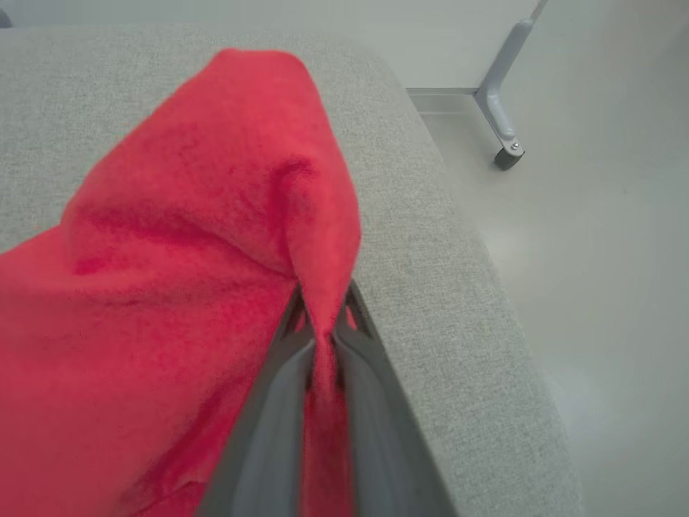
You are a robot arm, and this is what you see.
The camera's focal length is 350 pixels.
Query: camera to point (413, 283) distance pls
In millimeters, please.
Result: 226
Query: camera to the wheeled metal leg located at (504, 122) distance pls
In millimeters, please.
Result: 853
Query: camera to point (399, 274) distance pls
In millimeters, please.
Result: 226
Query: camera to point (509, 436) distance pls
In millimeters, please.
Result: 199
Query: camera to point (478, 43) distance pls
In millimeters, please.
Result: 766
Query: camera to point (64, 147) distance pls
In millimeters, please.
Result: 207
